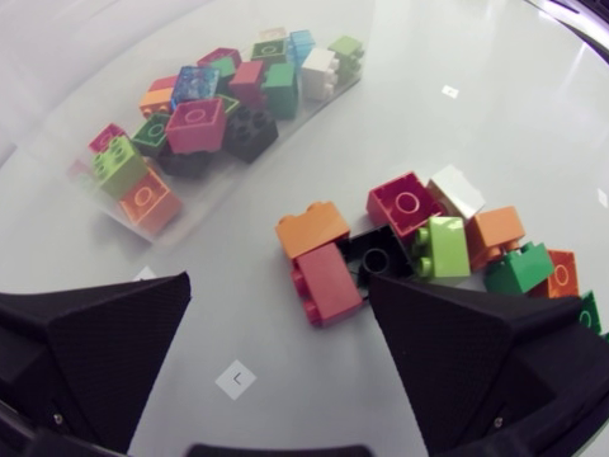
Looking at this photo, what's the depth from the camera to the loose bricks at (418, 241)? 0.137 meters
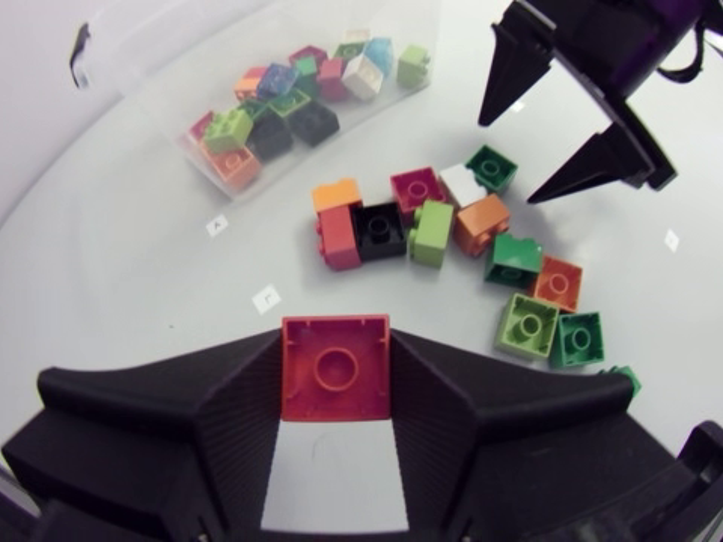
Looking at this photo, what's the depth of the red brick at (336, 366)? 0.098 meters
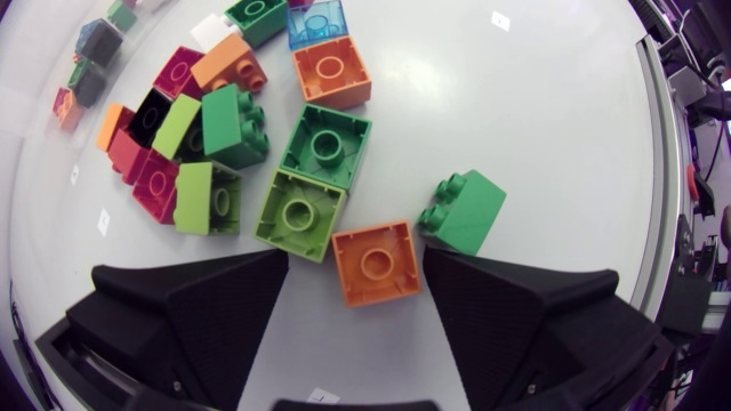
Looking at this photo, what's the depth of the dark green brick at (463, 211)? 0.094 meters
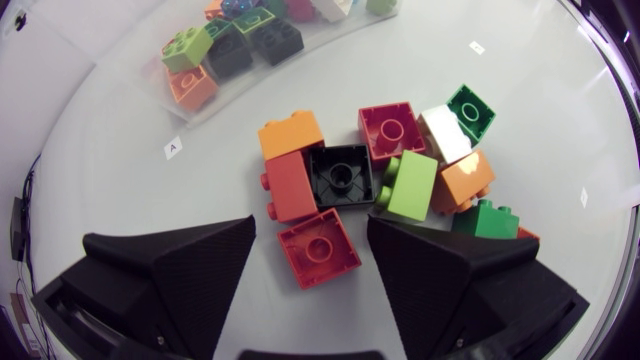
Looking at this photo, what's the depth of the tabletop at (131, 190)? 0.157 meters
